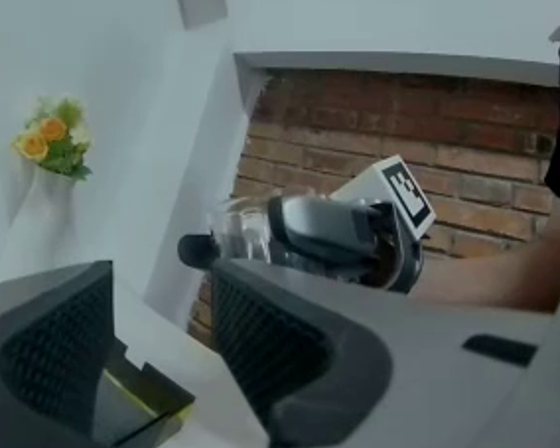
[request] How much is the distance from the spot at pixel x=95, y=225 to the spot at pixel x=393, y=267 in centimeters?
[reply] Roughly 60.6 cm.
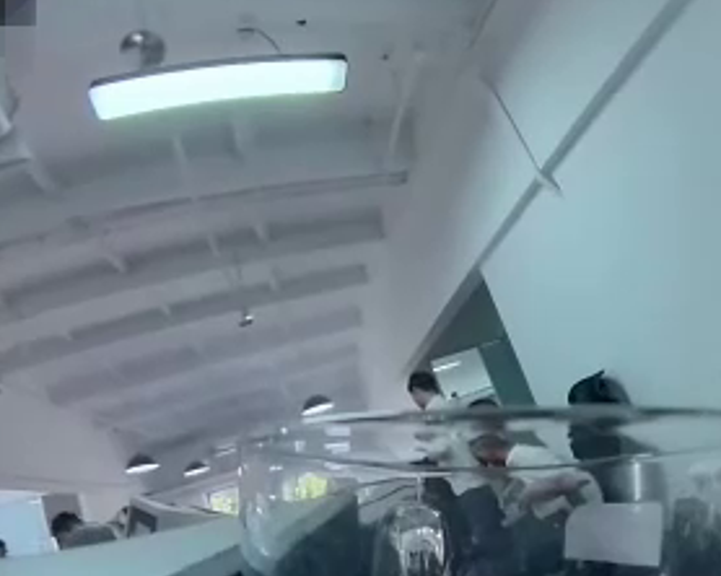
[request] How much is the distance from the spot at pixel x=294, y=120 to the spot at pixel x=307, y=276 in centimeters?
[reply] Roughly 272.5 cm.
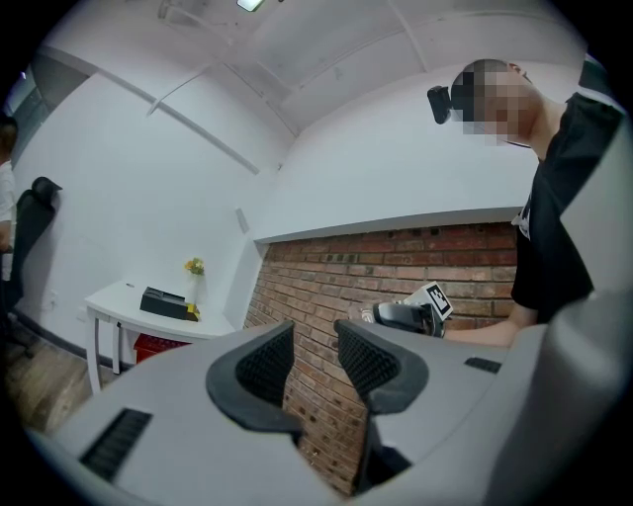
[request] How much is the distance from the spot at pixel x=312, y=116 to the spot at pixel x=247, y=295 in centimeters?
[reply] Roughly 213.8 cm.
